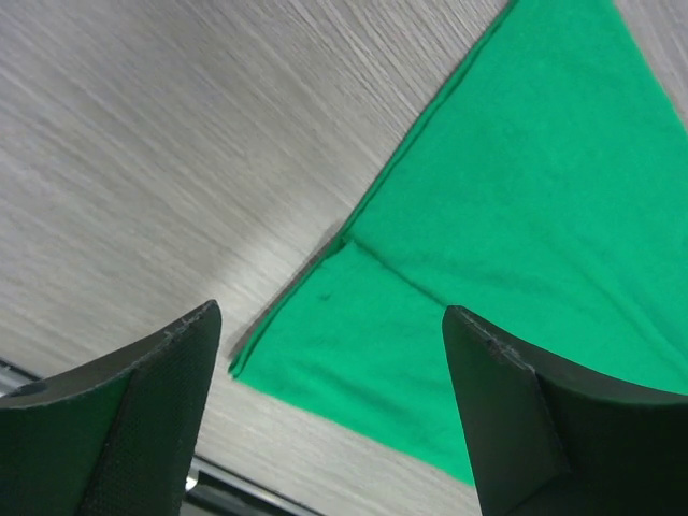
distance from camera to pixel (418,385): 31.7 centimetres
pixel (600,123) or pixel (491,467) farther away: pixel (600,123)
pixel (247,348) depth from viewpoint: 27.2 centimetres
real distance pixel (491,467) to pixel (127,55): 23.1 centimetres
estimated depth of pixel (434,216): 27.1 centimetres
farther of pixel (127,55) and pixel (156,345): pixel (127,55)
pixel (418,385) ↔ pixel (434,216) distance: 13.1 centimetres
